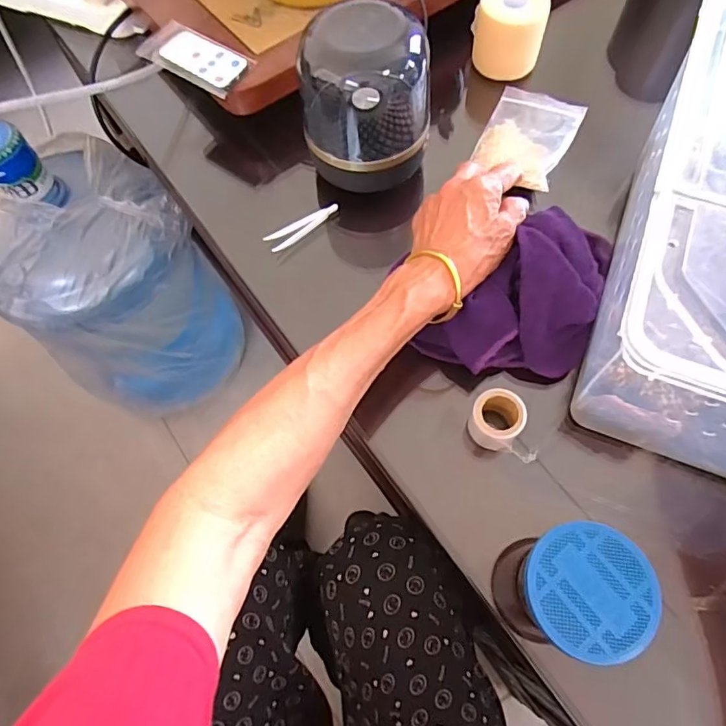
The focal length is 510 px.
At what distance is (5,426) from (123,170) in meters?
0.544

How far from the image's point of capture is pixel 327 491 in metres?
0.812

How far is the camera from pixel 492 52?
1.677 ft

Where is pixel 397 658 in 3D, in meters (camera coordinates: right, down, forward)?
(0.023, 0.201, 0.350)

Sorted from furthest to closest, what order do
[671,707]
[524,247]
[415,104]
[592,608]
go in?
[671,707]
[415,104]
[524,247]
[592,608]

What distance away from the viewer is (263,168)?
1.804 ft

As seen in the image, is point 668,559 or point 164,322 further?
point 164,322

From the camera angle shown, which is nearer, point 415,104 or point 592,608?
point 592,608

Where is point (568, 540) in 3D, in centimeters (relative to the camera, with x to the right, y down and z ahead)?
(11.8, 10.1, 29.3)

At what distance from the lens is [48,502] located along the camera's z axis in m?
0.911

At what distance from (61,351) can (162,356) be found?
0.134m

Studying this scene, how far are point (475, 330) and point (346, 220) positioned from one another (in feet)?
0.603

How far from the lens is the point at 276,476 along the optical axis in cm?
28.5

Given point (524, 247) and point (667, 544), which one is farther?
point (667, 544)

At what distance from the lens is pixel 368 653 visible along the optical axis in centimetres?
35.5

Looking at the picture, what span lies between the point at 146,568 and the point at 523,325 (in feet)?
0.928

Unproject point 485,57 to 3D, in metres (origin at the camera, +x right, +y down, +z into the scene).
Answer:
(0.124, -0.310, 0.520)

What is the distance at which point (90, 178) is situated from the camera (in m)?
0.609

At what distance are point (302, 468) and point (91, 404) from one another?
808 mm

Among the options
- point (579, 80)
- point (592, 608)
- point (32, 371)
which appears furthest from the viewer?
point (32, 371)

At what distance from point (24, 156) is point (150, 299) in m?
0.196

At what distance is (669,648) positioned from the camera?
0.482 metres

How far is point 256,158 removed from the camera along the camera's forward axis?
1.792 feet
